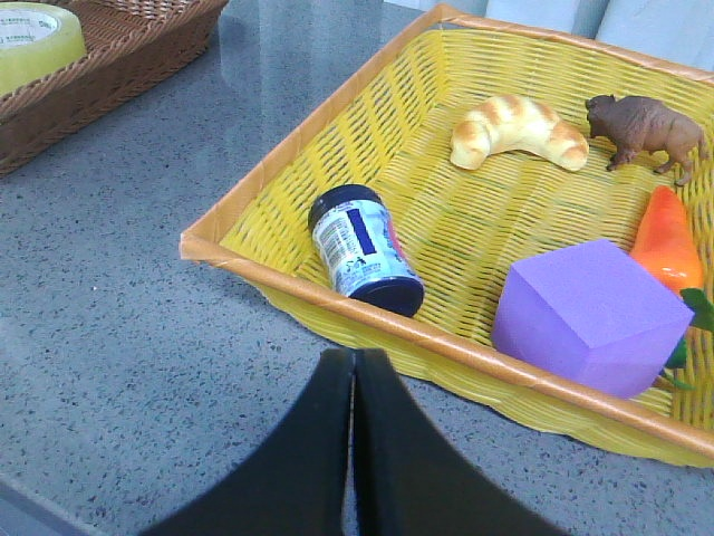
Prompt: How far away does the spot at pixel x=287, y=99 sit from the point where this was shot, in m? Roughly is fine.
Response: around 0.46m

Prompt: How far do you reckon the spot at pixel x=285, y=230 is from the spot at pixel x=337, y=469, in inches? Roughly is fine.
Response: around 9in

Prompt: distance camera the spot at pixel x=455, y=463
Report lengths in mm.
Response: around 73mm

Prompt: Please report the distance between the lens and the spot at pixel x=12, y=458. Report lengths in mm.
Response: around 240mm

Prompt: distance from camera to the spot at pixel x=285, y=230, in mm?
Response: around 286mm

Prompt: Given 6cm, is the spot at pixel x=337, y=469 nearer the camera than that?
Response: no

